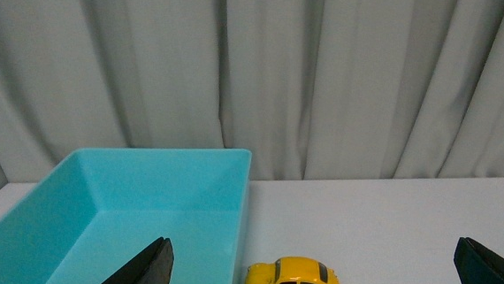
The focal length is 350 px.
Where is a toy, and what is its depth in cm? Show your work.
Location: (295, 280)
Edge pixels: (246, 281), (339, 282)
Size in the image = √((339 - 246)² + (282 - 281)²) = 93 px
Real size ≈ 10.2 cm
Depth = focal length × real size / size in the image = 350 × 10.2 / 93 = 38.4 cm
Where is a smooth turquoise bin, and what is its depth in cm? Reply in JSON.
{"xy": [109, 201], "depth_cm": 51.2}
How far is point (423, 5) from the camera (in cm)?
45.2
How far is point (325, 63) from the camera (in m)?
0.471
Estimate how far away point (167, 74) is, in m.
0.477
